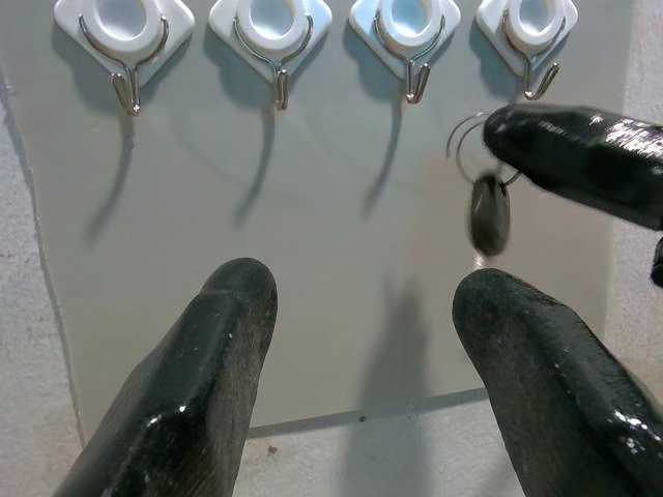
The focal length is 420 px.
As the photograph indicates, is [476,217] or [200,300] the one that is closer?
[200,300]

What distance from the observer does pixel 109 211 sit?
18.8 centimetres

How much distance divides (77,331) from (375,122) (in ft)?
0.571

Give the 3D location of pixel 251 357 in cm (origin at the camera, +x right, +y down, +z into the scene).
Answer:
(-1.6, 2.2, 8.1)

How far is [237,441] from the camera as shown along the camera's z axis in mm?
74

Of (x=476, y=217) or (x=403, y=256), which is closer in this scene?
(x=476, y=217)

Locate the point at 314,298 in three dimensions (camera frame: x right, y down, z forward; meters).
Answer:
(-0.010, 0.027, 0.216)

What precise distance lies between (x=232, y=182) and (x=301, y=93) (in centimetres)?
5.2

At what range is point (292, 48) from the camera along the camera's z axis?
0.609 feet

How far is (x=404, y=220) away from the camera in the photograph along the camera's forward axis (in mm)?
217

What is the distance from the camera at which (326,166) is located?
204mm

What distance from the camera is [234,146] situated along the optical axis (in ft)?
0.634

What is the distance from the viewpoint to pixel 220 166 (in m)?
0.194

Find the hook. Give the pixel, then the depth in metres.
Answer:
(530, 93), 0.216 metres

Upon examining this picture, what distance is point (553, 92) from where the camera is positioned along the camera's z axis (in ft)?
0.717

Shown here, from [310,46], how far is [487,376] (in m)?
0.161

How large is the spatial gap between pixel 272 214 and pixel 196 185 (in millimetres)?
38

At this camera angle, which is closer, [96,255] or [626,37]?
[96,255]
